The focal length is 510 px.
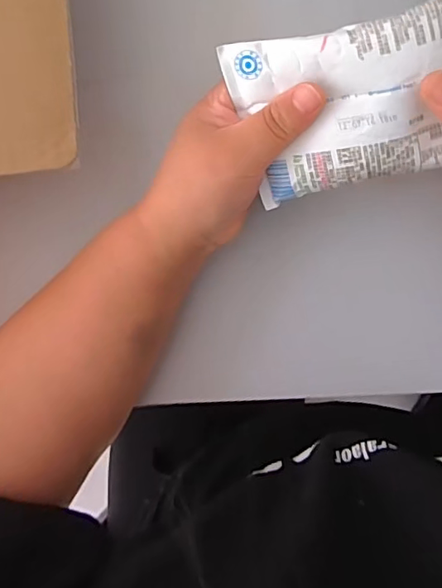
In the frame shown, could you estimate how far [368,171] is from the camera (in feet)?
0.881

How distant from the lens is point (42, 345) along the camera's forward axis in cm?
30.4

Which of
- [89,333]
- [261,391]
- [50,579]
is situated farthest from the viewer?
[261,391]

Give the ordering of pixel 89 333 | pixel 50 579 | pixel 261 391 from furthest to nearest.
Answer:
pixel 261 391, pixel 89 333, pixel 50 579

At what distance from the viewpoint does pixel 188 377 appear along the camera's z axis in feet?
1.178

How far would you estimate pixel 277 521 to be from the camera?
274mm

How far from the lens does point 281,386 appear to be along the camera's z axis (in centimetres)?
37.5

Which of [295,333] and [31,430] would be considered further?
[295,333]

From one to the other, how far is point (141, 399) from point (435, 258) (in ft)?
0.707

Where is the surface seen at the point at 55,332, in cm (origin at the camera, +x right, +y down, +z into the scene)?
(-8.7, 1.6, 30.3)

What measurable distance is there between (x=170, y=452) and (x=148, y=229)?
0.345 m

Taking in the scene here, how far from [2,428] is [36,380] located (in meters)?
0.028

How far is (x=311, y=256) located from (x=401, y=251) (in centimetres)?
6.5

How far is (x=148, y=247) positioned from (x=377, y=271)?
17.0cm

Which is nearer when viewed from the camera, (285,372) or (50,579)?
(50,579)

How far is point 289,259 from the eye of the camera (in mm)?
367

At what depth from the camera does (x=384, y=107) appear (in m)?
0.244

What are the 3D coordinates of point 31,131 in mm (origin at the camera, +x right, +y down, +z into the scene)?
(-108, -95, 290)

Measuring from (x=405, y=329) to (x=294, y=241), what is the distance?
0.100 meters

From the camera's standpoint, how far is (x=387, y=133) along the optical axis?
252 mm

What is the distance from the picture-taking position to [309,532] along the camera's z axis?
10.47 inches

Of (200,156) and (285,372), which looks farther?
(285,372)

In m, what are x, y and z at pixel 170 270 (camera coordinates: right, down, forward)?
(-0.028, -0.017, 0.305)
